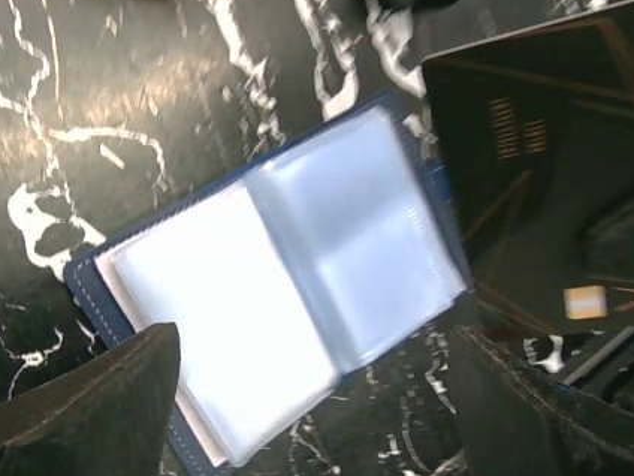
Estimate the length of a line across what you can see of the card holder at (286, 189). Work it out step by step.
Actual size ≈ 9.7 cm
Edges: (222, 178), (349, 371)
Apparent size = √((349 − 222)² + (371 − 178)²) = 231 px
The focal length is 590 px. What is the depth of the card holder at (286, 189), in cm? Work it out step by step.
Distance = focal length × actual size / apparent size = 590 × 9.7 / 231 = 24.8 cm
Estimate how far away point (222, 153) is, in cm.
23.4
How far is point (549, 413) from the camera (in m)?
0.089
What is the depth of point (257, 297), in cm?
23.1
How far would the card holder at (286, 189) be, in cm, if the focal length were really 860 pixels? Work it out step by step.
Distance = focal length × actual size / apparent size = 860 × 9.7 / 231 = 36.1 cm
